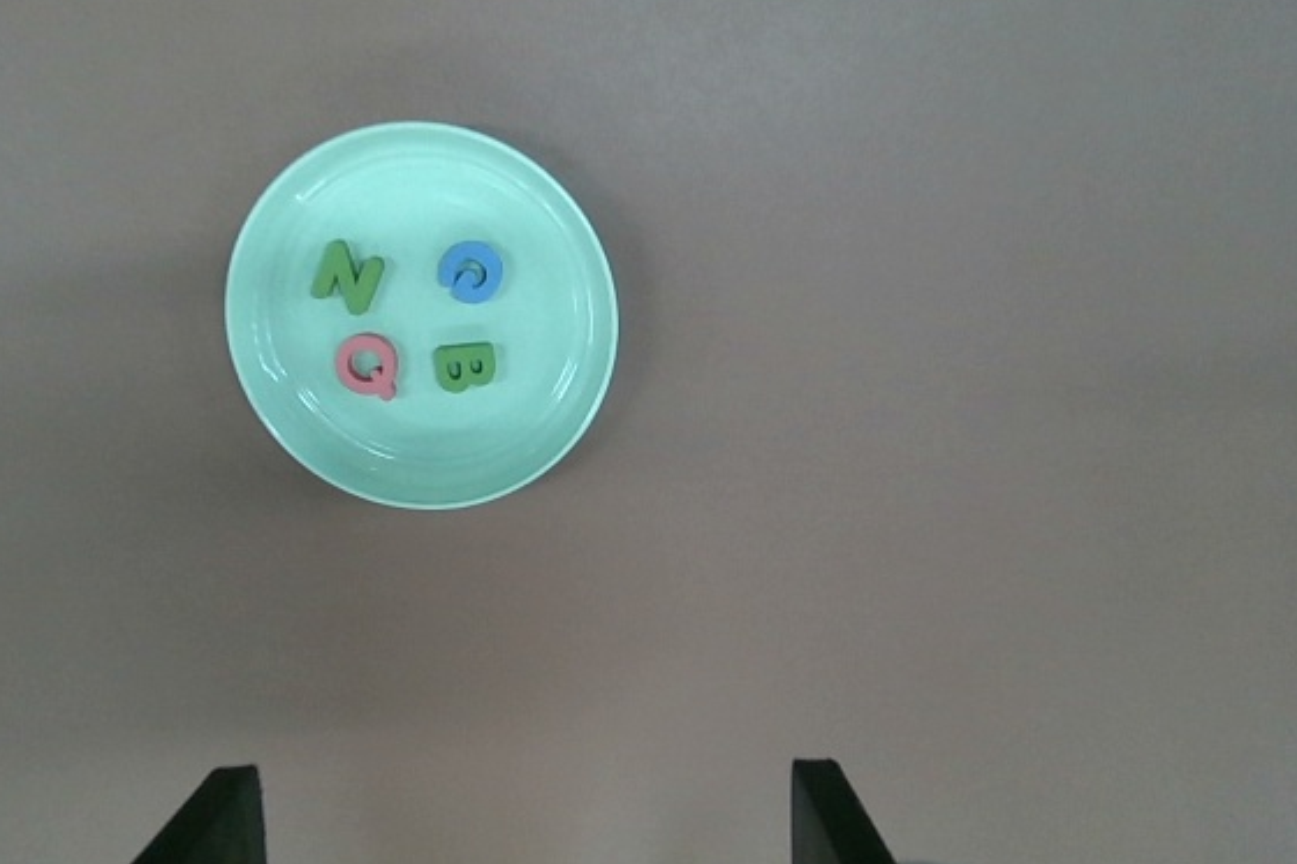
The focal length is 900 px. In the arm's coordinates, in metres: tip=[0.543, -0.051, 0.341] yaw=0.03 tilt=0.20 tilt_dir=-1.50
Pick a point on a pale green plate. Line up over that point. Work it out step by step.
Pale green plate: at (538, 413)
Spot straight below the gripper: (554, 370)
Error right in the image ≈ -0.010 m
Error up in the image ≈ -0.024 m
Image right, in the arm's axes = (cos(yaw), sin(yaw)) = (cos(0.03), sin(0.03)) = (1.000, 0.030)
Image up, in the arm's axes = (-sin(yaw), cos(yaw)) = (-0.030, 1.000)
Move = error right · image right + error up · image up = -0.010 · (1.000, 0.030) + (-0.024) · (-0.030, 1.000) = (-0.009, -0.024) m
New position = tip + move = (0.543, -0.051) + (-0.009, -0.024) = (0.534, -0.075) m
Distance to move = √((-0.009)² + (-0.024)²) = 0.026 m
Lined up to begin with (within 0.02 m)? 0.026 ≥ 0.02, so no
